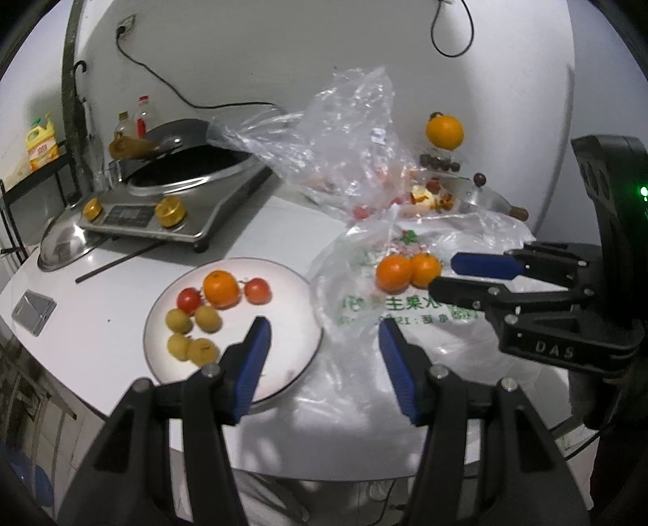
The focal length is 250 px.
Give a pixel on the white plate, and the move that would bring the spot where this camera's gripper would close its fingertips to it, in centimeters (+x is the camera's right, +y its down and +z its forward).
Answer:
(292, 323), offset (-3.0, 2.7, 10.9)

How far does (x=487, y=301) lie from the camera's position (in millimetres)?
113

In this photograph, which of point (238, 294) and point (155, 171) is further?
point (155, 171)

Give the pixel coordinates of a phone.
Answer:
[33, 309]

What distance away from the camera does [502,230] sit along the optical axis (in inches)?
10.92

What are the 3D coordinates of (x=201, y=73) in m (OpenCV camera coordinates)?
(-0.352, -0.547, 0.505)

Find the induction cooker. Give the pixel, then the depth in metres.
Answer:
[174, 202], 0.263 metres

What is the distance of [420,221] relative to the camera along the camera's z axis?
12.78 inches

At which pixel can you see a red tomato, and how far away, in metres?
(188, 299), 0.229 metres

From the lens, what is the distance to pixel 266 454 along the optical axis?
0.143m

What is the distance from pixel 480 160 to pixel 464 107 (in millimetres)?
177

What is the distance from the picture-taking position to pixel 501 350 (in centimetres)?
8.8

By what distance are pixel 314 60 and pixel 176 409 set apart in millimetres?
725

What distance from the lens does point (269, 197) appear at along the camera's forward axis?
0.502 metres

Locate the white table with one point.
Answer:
(101, 323)

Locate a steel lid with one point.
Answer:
(60,247)

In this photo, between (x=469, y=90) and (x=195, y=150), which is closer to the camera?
(x=195, y=150)

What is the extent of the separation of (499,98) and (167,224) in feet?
2.905

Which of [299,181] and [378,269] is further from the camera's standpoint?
[299,181]

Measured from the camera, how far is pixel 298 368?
0.186 m

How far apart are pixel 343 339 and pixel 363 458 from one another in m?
0.100

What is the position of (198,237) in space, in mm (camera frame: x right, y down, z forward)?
(-146, -28, 266)

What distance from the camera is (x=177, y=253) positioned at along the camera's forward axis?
338mm
